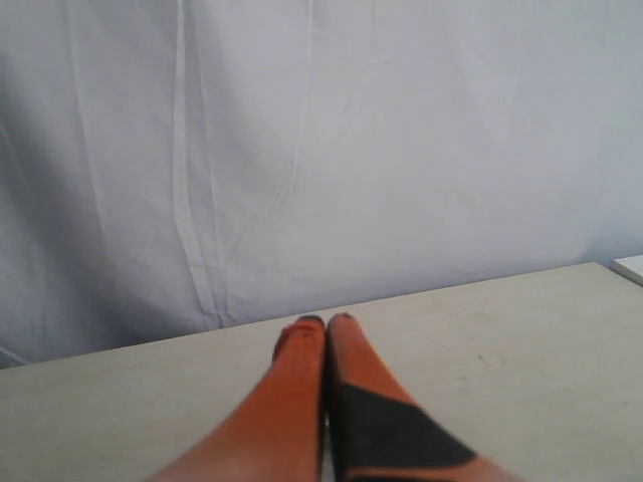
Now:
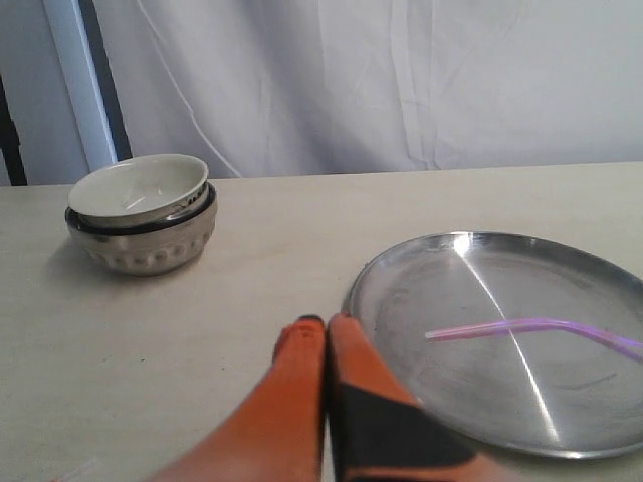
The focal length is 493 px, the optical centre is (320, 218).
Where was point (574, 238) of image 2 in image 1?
hidden
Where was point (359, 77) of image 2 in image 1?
[144, 248]
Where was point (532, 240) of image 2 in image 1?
hidden
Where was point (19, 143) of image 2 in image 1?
out of view
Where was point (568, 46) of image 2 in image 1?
[331, 213]
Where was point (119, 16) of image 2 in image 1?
out of view
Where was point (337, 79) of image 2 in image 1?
[121, 251]
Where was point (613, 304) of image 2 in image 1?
out of view
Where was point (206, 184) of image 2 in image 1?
out of view
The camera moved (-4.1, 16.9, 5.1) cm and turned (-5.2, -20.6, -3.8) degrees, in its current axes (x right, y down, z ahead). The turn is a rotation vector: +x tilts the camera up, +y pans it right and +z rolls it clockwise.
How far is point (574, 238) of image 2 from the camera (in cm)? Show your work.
Match in image 1: hidden, so can't triangulate
Depth ≈ 53.3 cm
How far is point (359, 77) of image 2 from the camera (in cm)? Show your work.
Match in image 1: (144, 248)
Lens distortion: small
Corrected for the turn = (144, 248) rotated by (5.2, 20.6, 3.8) degrees = (328, 197)
Shift in y = 197 - 77 = 120 px
Pixels from centre = 197 - 218 = -21 px
Depth = (focal length × move down - pixels from centre × move ahead) / shift = (493 × 16.9 - (-21) × 5.1) / 120 = (8331.7 - (-107.1)) / 120 = 8438.8 / 120 = 70.3 cm
